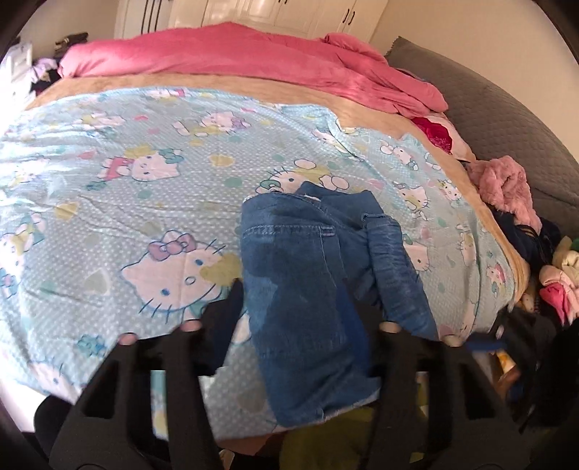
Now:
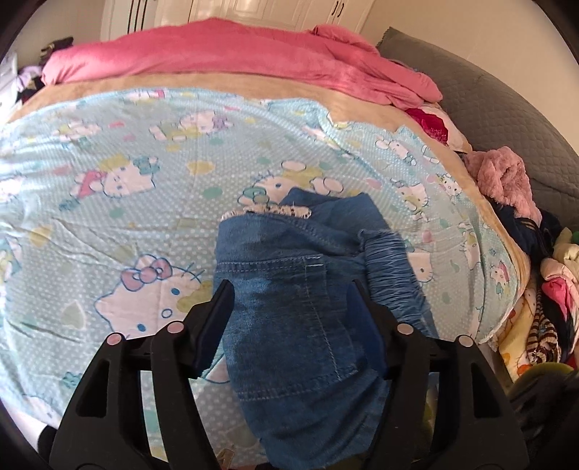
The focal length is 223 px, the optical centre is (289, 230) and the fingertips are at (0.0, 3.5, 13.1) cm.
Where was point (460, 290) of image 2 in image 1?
[456, 282]
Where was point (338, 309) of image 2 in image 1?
[349, 278]
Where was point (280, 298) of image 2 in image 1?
[299, 264]
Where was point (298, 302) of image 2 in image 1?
[315, 268]
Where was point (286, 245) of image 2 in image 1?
[305, 217]
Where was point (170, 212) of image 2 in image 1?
[195, 196]
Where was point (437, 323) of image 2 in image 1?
[433, 308]
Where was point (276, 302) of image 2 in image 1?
[295, 268]
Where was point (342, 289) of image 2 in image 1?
[350, 260]
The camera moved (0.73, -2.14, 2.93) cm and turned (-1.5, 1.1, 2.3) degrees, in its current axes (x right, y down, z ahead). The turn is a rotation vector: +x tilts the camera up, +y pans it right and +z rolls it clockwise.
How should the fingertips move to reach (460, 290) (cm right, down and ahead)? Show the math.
In image 1: (456, 282)
Lens distortion: too large to triangulate
Estimated depth ≈ 23.8 cm
Right of the camera ≈ 24.3 cm
Down from the camera ≈ 8.4 cm
Offset = (right, down, depth) - fingertips = (24.3, 8.4, 23.8) - (0.0, 3.5, 13.1) = (24.3, 4.9, 10.7) cm
Would the fingertips close on that exact spot? no
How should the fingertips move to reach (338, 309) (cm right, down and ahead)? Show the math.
In image 1: (349, 278)
Lens distortion: too large to triangulate
Estimated depth ≈ 13.6 cm
Right of the camera ≈ 3.2 cm
Down from the camera ≈ 5.1 cm
Offset = (right, down, depth) - fingertips = (3.2, 5.1, 13.6) - (0.0, 3.5, 13.1) = (3.2, 1.6, 0.5) cm
Would the fingertips close on that exact spot? maybe
